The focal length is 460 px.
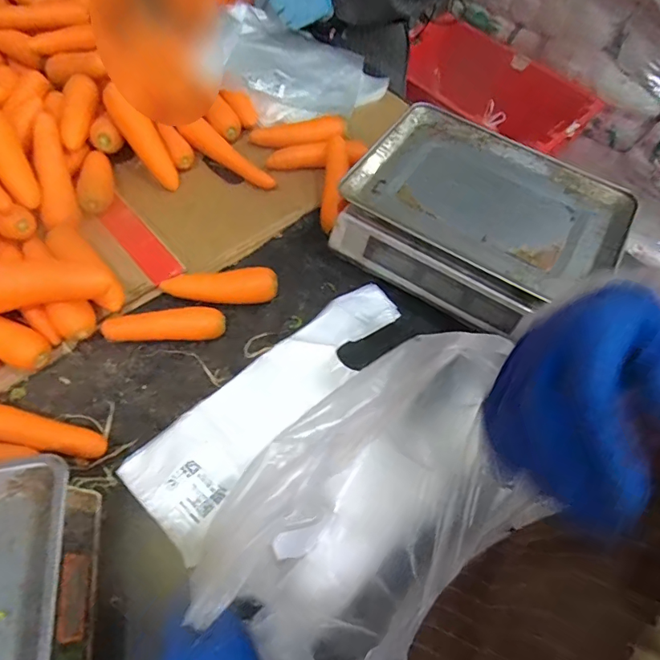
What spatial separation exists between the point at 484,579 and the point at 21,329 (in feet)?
1.629

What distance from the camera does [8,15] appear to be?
26.20 inches

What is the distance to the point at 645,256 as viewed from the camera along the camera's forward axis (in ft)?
4.518

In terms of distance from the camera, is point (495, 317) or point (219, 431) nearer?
point (219, 431)

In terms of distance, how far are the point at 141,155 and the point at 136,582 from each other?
20.30 inches

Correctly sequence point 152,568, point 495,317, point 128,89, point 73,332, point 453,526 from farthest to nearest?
point 128,89 > point 495,317 > point 73,332 > point 152,568 > point 453,526

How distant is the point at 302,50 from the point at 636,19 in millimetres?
732

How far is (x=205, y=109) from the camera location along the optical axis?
70.2 centimetres

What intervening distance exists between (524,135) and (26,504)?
60.74 inches

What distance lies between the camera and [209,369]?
0.540 metres

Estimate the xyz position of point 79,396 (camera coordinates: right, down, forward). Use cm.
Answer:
(-27.3, 7.2, 50.2)

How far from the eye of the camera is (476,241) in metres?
0.547

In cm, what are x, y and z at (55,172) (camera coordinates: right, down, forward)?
(-33.9, -19.4, 56.9)

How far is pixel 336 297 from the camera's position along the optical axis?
0.606m

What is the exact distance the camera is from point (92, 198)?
57.9 cm

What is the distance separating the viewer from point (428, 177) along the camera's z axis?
0.597 m

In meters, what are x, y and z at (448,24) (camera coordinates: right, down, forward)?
(0.316, -0.816, 1.233)

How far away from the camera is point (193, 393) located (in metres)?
0.524

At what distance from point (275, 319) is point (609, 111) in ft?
3.803

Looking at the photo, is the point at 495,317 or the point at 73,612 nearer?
the point at 73,612

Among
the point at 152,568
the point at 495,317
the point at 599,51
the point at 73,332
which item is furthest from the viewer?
the point at 599,51

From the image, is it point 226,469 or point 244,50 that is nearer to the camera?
point 226,469

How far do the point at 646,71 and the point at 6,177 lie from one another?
1.303 meters
